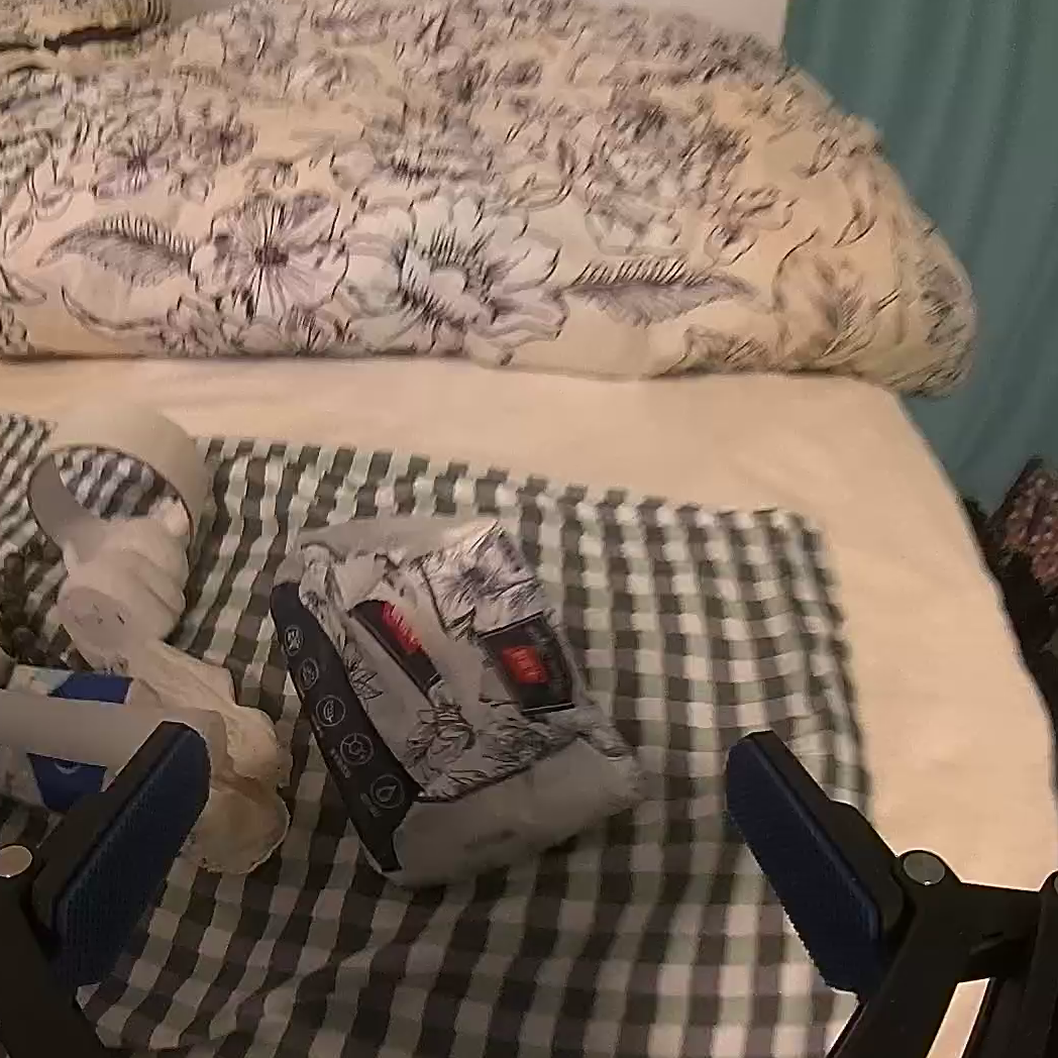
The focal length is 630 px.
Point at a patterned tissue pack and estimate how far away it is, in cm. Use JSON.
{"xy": [451, 692], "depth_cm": 16.5}
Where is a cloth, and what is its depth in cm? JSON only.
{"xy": [571, 983], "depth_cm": 14.7}
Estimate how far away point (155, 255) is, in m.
0.335
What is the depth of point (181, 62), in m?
0.376
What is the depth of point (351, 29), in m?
0.424
